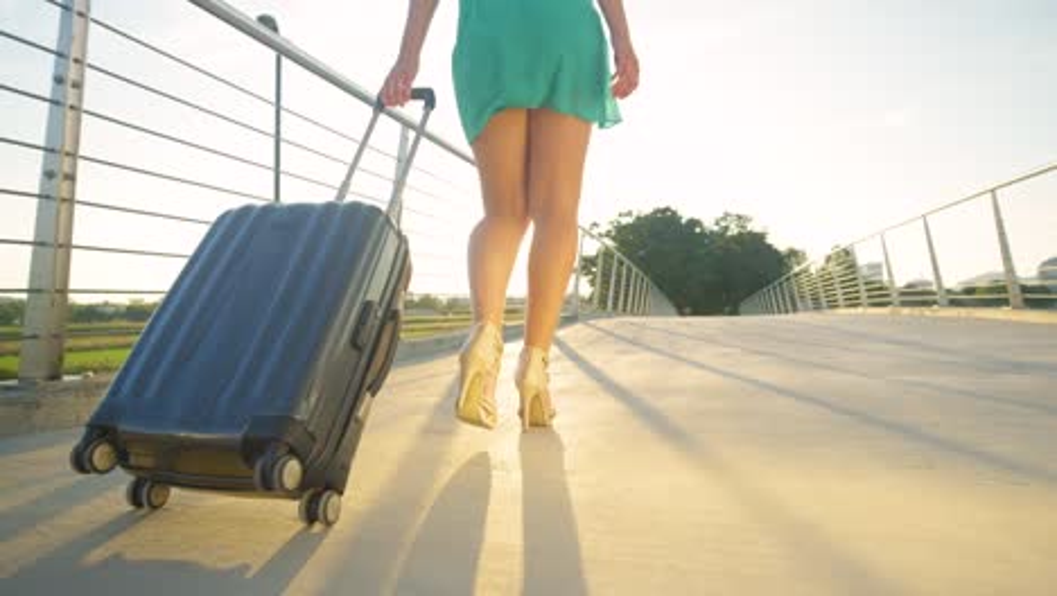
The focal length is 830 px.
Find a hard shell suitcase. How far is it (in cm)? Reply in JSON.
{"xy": [265, 355], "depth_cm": 135.4}
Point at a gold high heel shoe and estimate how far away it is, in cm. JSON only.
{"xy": [479, 375], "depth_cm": 190.8}
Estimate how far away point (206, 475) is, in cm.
128.4
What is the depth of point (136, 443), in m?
1.316
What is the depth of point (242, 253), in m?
1.528
